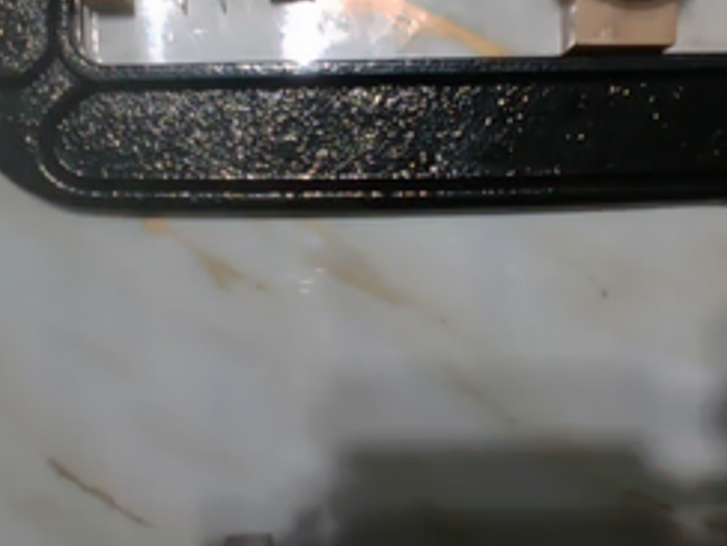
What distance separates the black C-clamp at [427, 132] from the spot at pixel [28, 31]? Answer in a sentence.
The black C-clamp at [427, 132] and the spot at pixel [28, 31] sit about 0.126 m from each other.
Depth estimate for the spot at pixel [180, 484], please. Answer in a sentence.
The range from the camera to the spot at pixel [180, 484] is 0.428 m.
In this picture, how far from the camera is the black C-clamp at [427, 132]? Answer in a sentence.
The scene depth at the black C-clamp at [427, 132] is 0.412 m.
